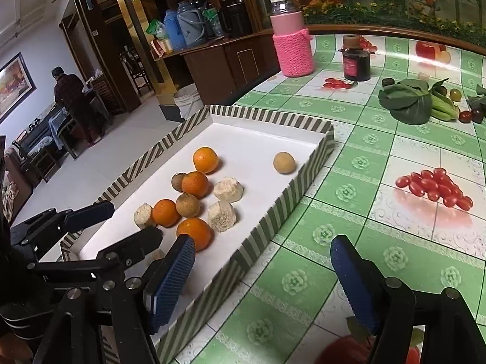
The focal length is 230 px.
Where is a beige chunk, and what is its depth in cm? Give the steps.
Position in the image: (222, 213)
Edges: (208, 223), (233, 209)
Span in pixels = √((233 - 208)² + (223 - 209)²) = 29 px
Real span ≈ 2.8 cm
Distance = focal length · real span / span in pixels = 230 · 2.8 / 29 = 22.2 cm
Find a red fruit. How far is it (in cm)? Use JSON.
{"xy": [403, 181], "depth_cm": 20.7}
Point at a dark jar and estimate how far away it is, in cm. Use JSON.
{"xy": [356, 60], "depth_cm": 36.2}
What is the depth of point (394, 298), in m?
0.06
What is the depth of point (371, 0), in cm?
82.5
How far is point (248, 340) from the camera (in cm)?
13.9
